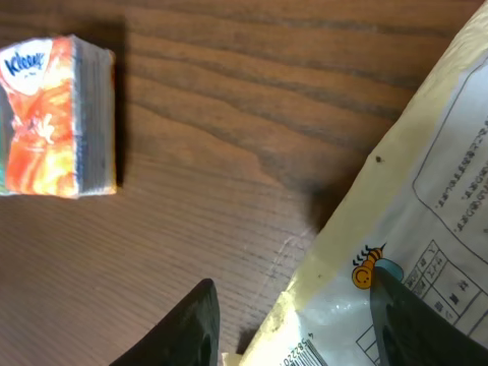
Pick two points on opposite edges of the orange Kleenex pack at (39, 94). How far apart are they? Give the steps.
Real span ≈ 7.1 cm
Edges: (39, 39), (39, 194)
Span in the image = 194 - 39 = 155 px
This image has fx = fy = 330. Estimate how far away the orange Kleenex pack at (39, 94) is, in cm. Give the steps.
Depth = focal length · real span / span in the image = 330 · 7.1 / 155 = 15.1 cm
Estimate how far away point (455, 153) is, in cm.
9.5
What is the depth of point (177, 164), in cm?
15.5
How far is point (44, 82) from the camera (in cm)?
14.7
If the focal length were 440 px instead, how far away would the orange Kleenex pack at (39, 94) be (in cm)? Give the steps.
Depth = focal length · real span / span in the image = 440 · 7.1 / 155 = 20.2 cm
